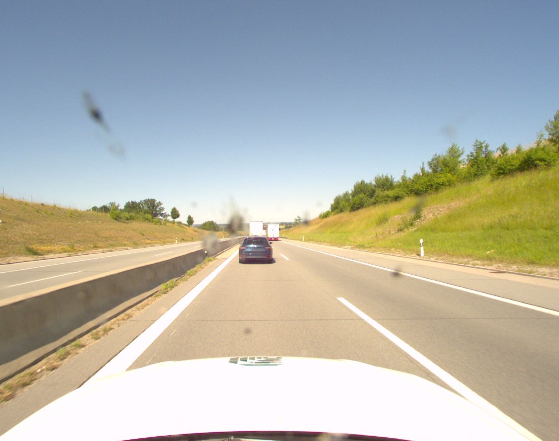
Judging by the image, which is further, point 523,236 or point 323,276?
point 523,236

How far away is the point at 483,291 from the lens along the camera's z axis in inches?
345

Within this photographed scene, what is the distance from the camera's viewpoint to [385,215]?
4133cm

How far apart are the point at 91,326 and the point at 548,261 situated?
15733 millimetres

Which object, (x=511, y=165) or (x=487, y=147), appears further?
(x=487, y=147)

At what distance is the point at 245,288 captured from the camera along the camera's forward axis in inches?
354

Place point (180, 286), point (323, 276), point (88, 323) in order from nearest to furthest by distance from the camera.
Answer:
point (88, 323), point (180, 286), point (323, 276)

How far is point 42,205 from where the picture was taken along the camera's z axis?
44604mm

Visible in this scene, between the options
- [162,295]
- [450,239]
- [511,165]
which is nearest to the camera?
[162,295]

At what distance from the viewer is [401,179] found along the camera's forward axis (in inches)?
2104

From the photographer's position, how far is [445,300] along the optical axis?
7601 mm

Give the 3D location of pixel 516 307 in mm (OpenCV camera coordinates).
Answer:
(4712, 1742, 6939)

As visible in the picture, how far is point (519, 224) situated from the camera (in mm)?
18487

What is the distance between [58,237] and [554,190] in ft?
138

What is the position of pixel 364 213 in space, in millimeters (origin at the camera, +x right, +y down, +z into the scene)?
(13100, -952, 53068)

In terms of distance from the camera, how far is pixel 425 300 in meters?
7.47

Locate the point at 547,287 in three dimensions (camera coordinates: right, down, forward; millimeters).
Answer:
(7222, 1837, 9525)

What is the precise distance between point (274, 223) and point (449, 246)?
183ft

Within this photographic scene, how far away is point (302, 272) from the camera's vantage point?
12.8 metres

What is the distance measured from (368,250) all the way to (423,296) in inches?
850

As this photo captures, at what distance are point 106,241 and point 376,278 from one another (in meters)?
40.7

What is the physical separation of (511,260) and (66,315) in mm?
16844

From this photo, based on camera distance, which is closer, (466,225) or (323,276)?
(323,276)
